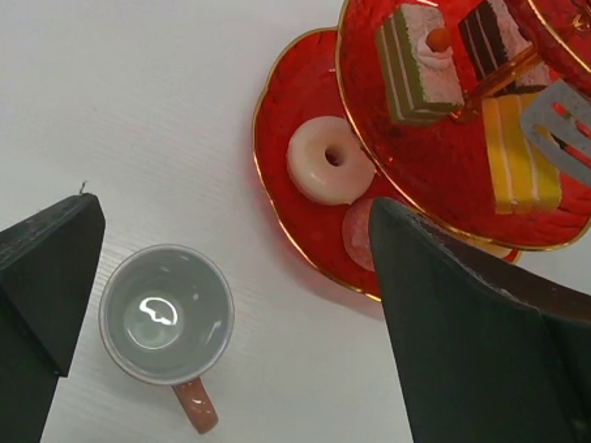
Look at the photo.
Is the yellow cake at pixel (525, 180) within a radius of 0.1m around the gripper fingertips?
nope

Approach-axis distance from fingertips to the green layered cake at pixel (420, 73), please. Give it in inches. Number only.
5.2

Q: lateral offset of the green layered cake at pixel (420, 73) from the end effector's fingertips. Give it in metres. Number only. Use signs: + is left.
-0.097

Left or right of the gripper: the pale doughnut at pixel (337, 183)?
right

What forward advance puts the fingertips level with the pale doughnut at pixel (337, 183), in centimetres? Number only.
13.9

